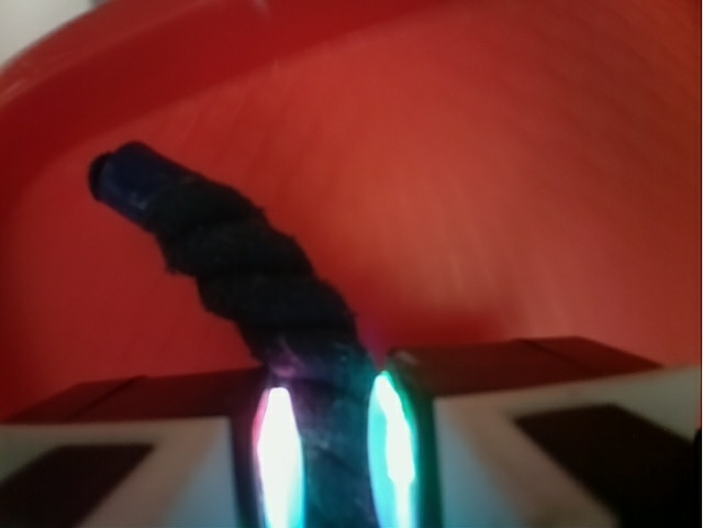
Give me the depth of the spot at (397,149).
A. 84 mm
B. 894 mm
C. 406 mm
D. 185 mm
A
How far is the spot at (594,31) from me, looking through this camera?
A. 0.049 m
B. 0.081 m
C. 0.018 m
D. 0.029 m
B
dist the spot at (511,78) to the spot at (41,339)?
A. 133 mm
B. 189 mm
A
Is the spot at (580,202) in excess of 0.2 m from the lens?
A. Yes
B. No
B
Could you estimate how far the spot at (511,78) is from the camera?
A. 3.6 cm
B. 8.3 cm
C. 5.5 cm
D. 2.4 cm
B
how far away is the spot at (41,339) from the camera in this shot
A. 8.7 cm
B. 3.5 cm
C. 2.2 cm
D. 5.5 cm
A
